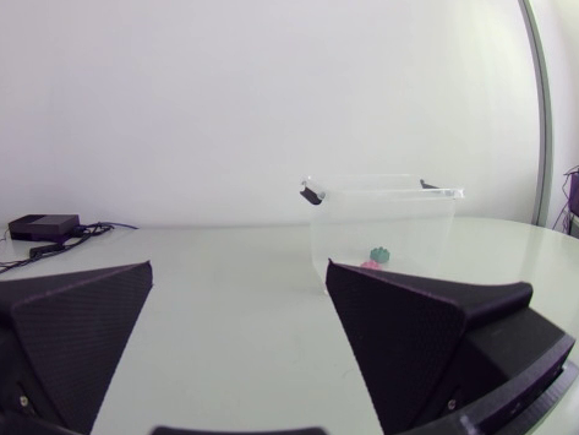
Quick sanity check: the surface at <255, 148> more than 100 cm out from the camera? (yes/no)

no

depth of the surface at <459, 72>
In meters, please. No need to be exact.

roughly 0.80 m

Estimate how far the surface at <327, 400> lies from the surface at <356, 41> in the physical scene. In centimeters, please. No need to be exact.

roughly 88 cm

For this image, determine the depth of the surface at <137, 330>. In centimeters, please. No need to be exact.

roughly 32 cm

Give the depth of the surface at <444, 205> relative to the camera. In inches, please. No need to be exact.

roughly 17 in

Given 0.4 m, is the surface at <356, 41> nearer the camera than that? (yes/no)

no

